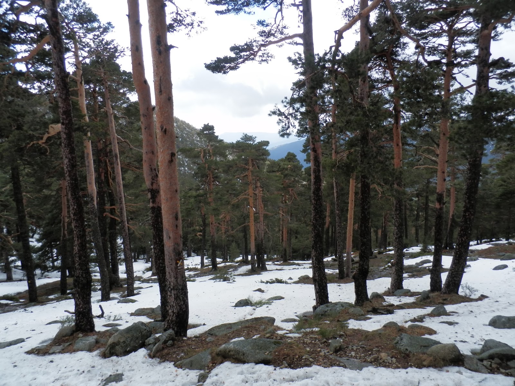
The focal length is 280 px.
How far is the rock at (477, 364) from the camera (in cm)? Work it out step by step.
Edges: (463, 360), (489, 371)
Actual size ≈ 38.5 cm
Apparent size = √((489 − 463)² + (371 − 360)²) = 28 px
Distance from the camera = focal length × actual size / apparent size = 280 × 38.5 / 28 = 385.0 cm
